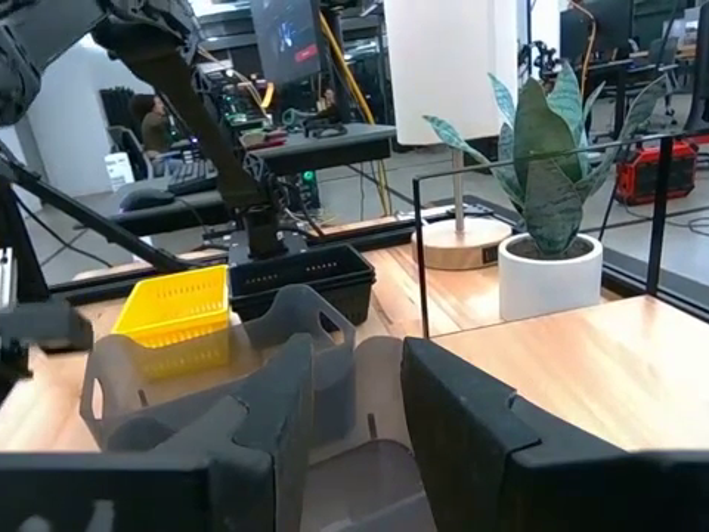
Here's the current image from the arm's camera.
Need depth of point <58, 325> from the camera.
Approx. 10.8 inches
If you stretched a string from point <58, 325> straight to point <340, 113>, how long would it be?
Approx. 41.1 inches
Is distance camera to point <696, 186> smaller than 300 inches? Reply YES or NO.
YES
